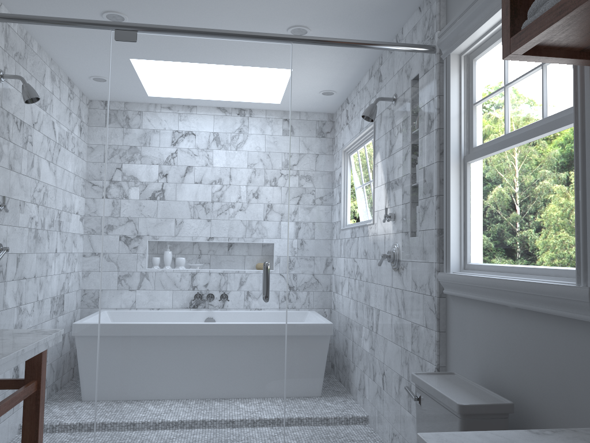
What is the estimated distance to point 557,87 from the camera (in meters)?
12.8

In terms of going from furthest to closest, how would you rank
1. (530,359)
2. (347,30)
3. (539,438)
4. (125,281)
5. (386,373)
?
(125,281), (386,373), (347,30), (530,359), (539,438)

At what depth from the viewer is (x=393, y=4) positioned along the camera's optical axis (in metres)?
2.75

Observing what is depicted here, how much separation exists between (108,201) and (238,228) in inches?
67.5

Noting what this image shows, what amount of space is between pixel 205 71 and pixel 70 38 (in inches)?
72.6

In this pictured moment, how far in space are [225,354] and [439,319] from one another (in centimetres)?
329

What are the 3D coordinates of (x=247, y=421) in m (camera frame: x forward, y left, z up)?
(4.73, 0.44, -1.85)

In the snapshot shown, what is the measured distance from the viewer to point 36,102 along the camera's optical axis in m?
6.08

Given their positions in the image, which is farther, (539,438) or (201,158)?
(201,158)

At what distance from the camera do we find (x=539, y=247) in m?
12.2

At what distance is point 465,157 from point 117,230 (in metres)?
5.09

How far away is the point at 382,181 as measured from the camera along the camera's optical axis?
20.1 ft

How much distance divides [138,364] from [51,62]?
405cm

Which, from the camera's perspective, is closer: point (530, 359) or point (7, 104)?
point (530, 359)

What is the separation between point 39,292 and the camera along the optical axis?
528 centimetres

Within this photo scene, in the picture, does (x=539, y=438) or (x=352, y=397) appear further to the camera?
(x=352, y=397)

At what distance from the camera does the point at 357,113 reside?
7082mm

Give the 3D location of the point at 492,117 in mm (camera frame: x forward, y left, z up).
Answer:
(13571, -5241, 2747)

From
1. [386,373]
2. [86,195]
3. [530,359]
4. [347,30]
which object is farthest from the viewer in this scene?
[86,195]

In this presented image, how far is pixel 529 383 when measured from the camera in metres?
1.75

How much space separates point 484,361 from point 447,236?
0.58 metres

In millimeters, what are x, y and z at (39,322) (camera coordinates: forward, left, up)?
(5181, 2591, -1025)

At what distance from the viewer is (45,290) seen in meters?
5.37
